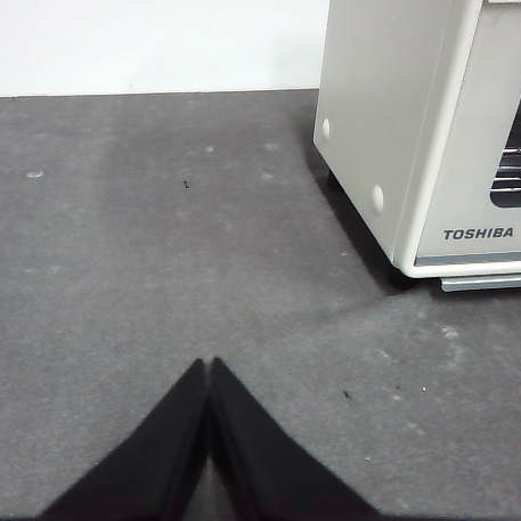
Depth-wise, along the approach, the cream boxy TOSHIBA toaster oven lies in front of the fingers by 15.7 cm.
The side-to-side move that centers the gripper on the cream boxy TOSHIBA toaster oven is 11.3 cm to the right.
